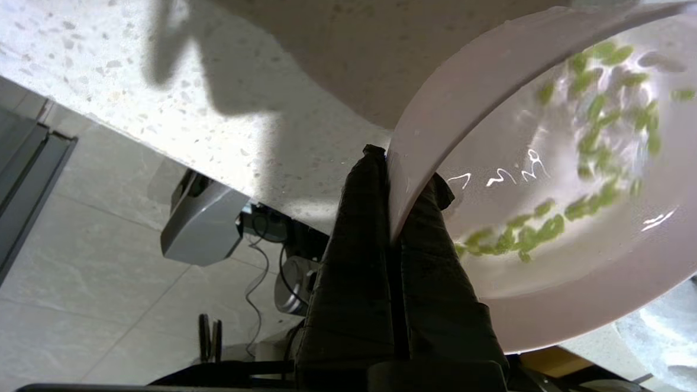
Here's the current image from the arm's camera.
- Depth estimate for point (637, 62), please.
- 0.13 metres
- How much distance lies between point (168, 181) and point (624, 117), point to point?
- 1.25 metres
- Which is the more faraway one, point (484, 160) or point (78, 331)?
- point (78, 331)
